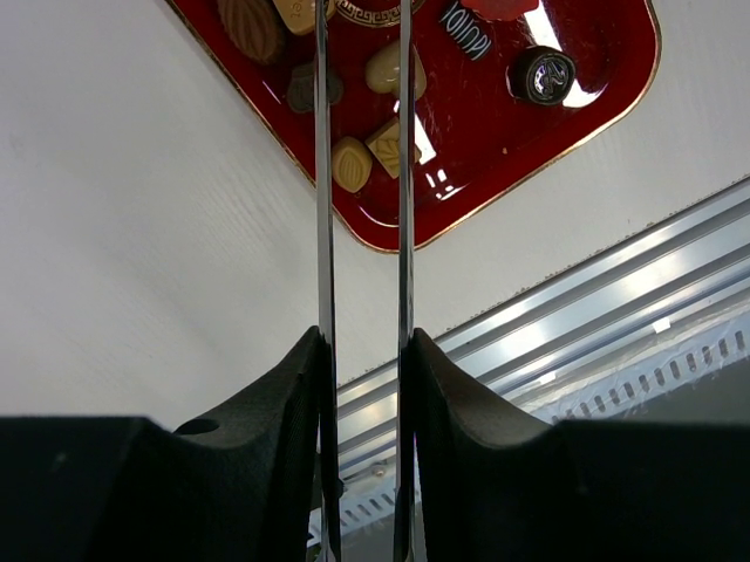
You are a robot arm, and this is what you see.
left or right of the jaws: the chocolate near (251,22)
left
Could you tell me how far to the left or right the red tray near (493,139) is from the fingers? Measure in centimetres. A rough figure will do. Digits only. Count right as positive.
7
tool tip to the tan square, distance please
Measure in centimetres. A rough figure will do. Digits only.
11
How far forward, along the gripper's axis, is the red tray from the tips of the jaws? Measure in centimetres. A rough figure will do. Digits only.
13
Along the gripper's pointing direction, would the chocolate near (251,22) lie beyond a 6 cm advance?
yes
